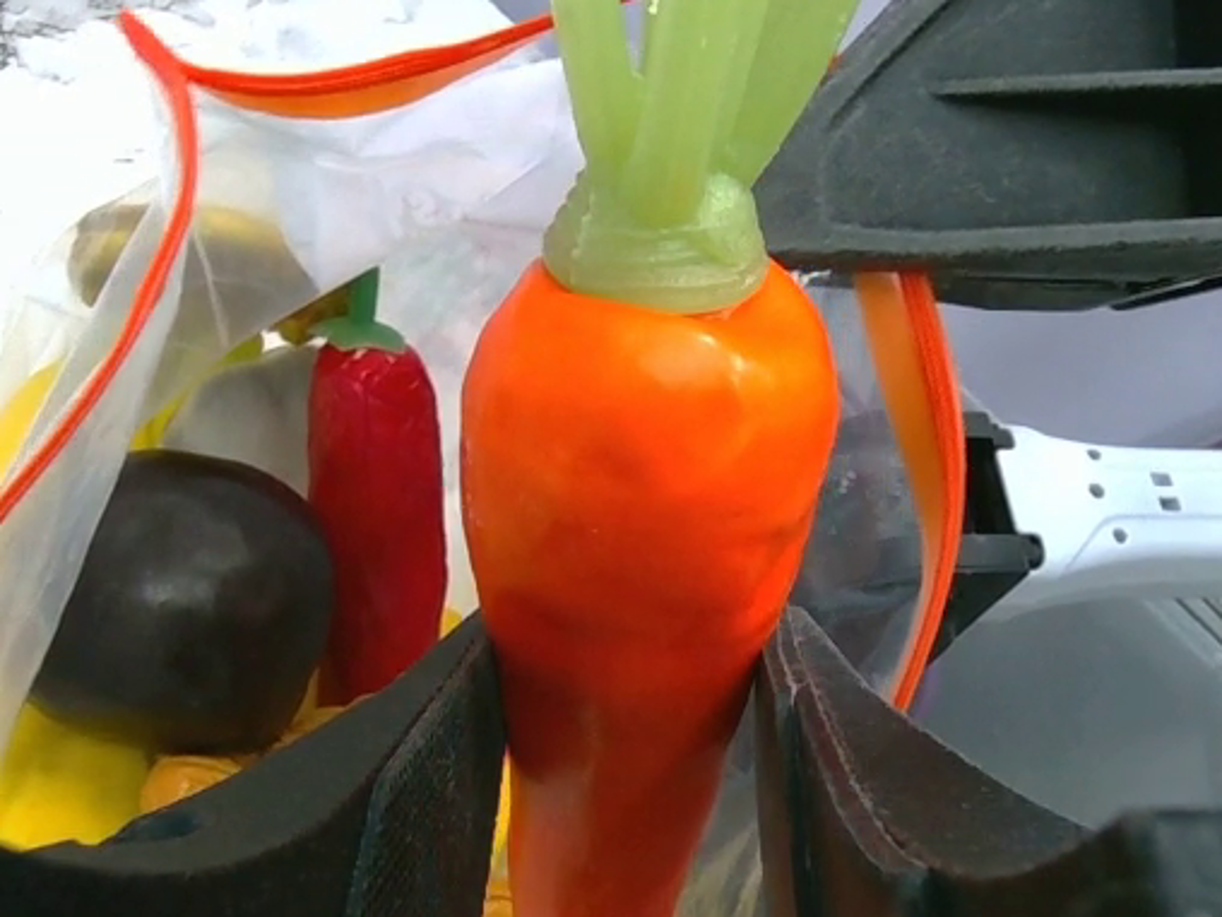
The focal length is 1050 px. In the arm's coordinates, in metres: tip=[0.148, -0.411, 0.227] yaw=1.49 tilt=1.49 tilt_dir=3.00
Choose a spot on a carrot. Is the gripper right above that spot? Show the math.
Carrot: pixel (648, 388)
Spot straight below the gripper: (182, 904)
Gap right in the picture ≈ -0.033 m (measured parallel to the ground, though from here the point appears right of the landing spot)
Gap up in the picture ≈ -0.005 m (measured parallel to the ground, though from here the point appears above the landing spot)
Picture right, in the arm's axes = (cos(yaw), sin(yaw)) = (cos(1.49), sin(1.49)) = (0.081, 0.997)
Picture up, in the arm's axes = (-sin(yaw), cos(yaw)) = (-0.997, 0.081)
Move = gap right × picture right + gap up × picture up = -0.033 × (0.081, 0.997) + (-0.005) × (-0.997, 0.081) = (0.002, -0.033) m
New position = tip + move = (0.148, -0.411) + (0.002, -0.033) = (0.150, -0.444) m
Length of the move = √(0.002² + (-0.033)²) = 0.033 m
Lined up (within 0.02 m)? 0.033 ≥ 0.02, so no
